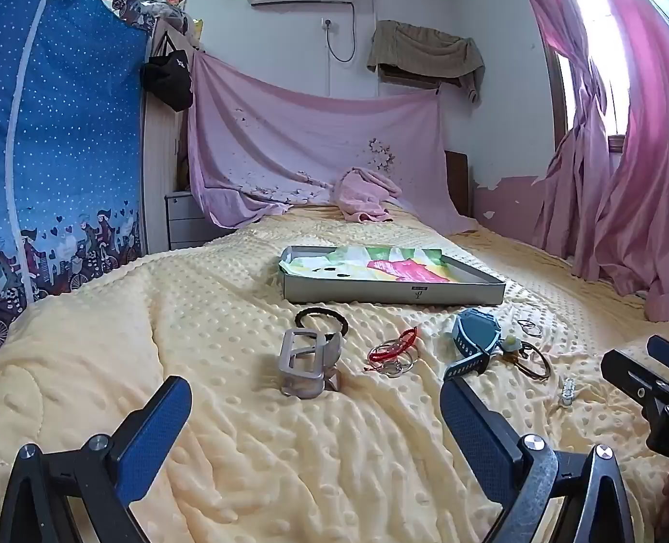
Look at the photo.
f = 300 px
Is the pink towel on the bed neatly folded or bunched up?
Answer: Bunched up
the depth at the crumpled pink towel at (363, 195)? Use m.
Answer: Around 1.436 m
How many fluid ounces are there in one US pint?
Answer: 16 fluid ounces
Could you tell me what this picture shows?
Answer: Gripper jaws reach over a bed with a quilted yellow cover, where small accessories lie in front of a shallow grey box in a room with pink curtains.
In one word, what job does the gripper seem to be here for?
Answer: Tidying
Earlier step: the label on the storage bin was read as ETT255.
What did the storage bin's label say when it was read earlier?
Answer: ETT255
